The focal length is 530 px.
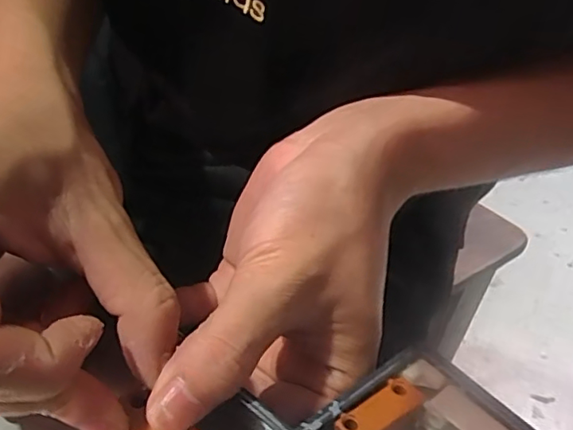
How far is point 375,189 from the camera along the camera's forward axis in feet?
0.657

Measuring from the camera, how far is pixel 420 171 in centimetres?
22.0

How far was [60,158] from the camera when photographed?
160 millimetres

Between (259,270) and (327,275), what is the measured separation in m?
0.023

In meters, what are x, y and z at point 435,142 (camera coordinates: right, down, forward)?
(0.056, -0.028, 0.225)

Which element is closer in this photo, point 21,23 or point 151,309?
point 151,309

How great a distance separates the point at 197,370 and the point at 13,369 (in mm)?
53

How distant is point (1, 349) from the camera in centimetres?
11.4

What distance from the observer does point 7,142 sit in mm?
147

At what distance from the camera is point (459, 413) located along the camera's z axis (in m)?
0.190

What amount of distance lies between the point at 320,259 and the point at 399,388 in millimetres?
55

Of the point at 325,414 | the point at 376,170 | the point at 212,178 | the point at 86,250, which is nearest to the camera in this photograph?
the point at 86,250

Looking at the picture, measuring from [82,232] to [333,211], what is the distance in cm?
8.5

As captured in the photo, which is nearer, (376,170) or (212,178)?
(376,170)

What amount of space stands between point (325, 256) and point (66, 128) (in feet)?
0.318

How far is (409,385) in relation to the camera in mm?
194

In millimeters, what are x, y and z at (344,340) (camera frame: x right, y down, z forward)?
(19, 44, 194)

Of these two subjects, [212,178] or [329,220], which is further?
[212,178]

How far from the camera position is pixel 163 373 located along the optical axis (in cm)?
15.4

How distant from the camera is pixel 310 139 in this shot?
0.219 m

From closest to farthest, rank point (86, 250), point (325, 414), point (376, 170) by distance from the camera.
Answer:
point (86, 250) < point (325, 414) < point (376, 170)

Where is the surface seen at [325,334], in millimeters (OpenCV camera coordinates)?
(13, 42, 191)

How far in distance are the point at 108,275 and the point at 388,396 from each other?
103 mm
